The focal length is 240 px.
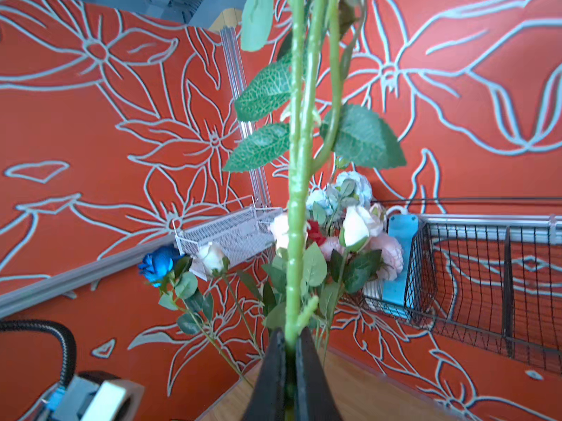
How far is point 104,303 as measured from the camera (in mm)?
536

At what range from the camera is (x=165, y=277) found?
361 mm

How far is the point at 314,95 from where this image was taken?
0.231 ft

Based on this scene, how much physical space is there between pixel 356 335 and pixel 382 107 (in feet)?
1.844

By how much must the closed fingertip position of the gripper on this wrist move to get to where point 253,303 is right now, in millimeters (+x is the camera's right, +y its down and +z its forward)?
(-93, 239, 696)

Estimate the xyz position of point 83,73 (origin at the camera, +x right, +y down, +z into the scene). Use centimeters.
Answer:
(-41.5, -27.2, 50.7)

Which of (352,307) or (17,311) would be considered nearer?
(17,311)

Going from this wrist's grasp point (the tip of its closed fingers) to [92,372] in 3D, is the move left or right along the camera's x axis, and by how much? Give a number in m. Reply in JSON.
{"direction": "left", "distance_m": 0.157}

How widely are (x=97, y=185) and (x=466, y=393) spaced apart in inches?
34.49

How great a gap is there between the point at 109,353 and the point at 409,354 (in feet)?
2.236

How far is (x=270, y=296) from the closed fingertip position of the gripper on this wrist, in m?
0.290

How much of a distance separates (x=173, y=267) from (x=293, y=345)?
326 millimetres

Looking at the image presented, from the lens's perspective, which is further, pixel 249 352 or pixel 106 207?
pixel 249 352

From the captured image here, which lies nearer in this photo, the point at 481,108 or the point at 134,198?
the point at 481,108

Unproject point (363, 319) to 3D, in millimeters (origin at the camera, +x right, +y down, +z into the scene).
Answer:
(222, 274, 633)

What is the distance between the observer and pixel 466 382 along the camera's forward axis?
18.64 inches

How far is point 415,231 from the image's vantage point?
391 millimetres

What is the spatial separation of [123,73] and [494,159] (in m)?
0.755

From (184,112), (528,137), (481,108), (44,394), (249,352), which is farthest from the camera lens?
(249,352)

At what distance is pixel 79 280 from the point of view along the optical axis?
0.492m

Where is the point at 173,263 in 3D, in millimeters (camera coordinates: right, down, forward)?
(-161, 74, 364)

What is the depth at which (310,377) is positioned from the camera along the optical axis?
2.69 inches

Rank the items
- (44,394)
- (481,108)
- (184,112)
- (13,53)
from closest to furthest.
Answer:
(481,108), (13,53), (44,394), (184,112)

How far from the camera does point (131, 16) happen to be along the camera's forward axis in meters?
0.561

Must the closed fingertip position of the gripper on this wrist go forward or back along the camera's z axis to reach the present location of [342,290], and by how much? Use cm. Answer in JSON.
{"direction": "forward", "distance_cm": 24.9}

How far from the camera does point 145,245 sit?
581mm

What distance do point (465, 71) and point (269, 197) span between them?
0.567m
